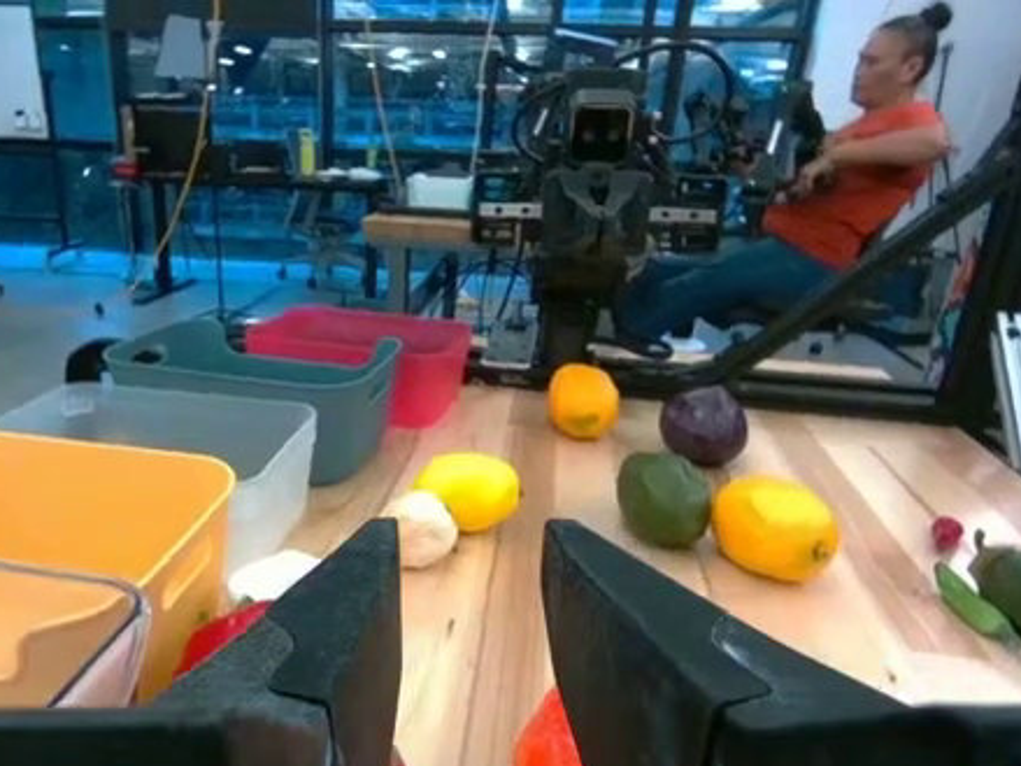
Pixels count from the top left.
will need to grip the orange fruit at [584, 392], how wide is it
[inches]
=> 2.2
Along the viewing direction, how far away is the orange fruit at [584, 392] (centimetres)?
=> 62.1
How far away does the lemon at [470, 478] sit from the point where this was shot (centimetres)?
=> 46.7
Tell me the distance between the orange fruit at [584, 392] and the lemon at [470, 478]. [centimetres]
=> 19.7
